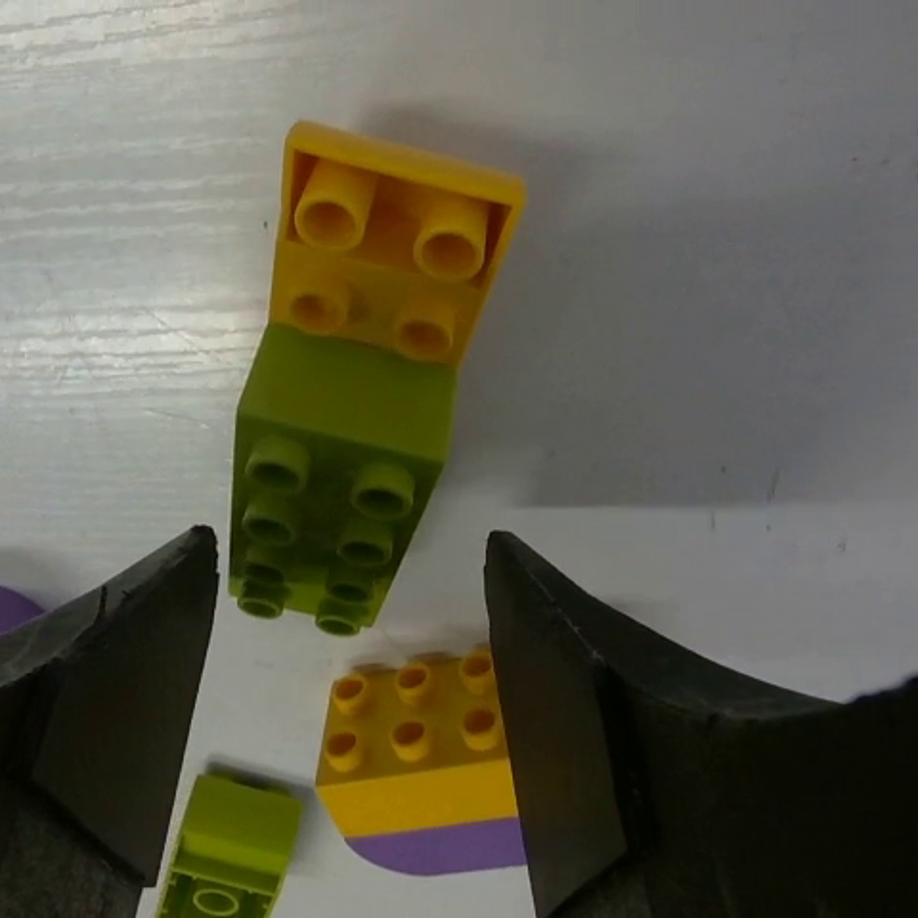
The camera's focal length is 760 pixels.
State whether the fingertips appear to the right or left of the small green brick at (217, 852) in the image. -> right
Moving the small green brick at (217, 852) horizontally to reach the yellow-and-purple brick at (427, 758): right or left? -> right
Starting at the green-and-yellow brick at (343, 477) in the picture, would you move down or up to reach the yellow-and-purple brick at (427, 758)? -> down
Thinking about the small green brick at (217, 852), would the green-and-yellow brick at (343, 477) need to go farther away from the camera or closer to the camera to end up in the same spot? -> farther
